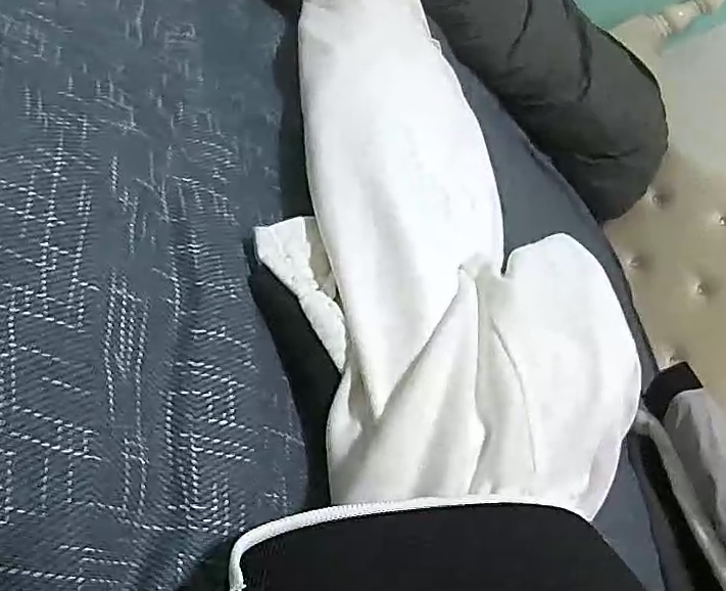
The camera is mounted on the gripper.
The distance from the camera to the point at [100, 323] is 11 cm.
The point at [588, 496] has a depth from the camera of 17 cm.
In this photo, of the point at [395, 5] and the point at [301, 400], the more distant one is the point at [395, 5].
